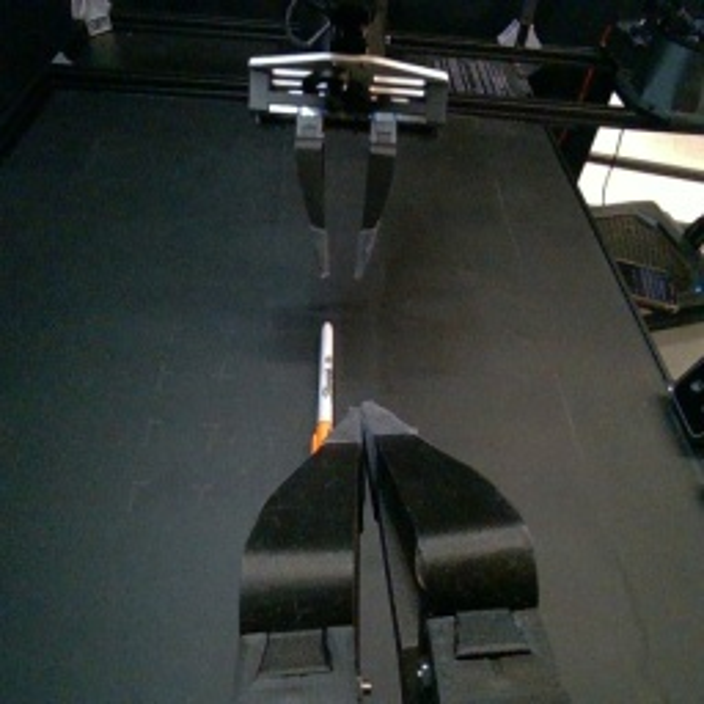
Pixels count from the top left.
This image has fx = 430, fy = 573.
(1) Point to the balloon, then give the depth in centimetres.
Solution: Balloon not visible
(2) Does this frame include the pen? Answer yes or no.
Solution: Yes
